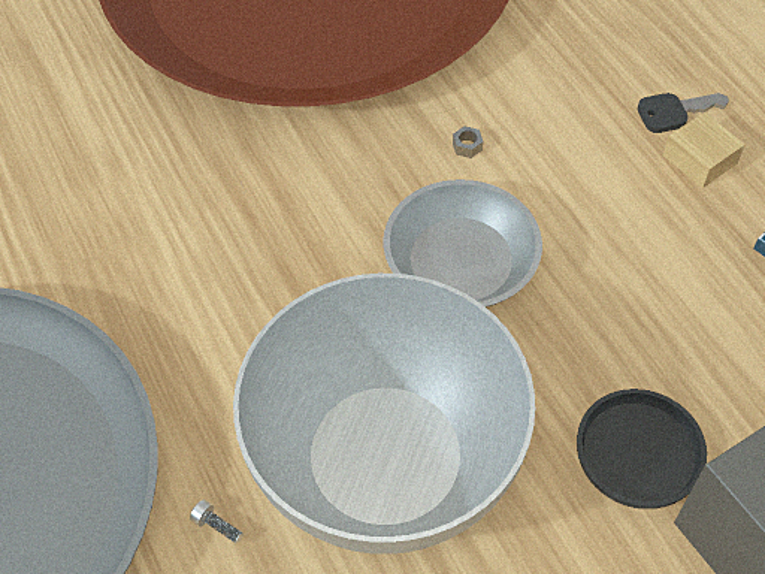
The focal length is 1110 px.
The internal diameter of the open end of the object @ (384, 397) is 10.4 cm.
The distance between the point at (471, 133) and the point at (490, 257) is 7.1 cm.
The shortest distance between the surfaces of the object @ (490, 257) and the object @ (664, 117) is 8.8 cm.
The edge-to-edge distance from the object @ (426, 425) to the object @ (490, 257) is 1.9 cm.
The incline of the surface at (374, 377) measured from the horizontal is 45 degrees.
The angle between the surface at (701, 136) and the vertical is 90 degrees.
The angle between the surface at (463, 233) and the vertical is 90 degrees.
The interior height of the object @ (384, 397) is 4.7 cm.
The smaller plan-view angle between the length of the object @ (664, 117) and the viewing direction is 77 degrees.
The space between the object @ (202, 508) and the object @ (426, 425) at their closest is 2.2 cm.
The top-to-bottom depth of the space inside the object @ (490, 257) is 1.3 cm.
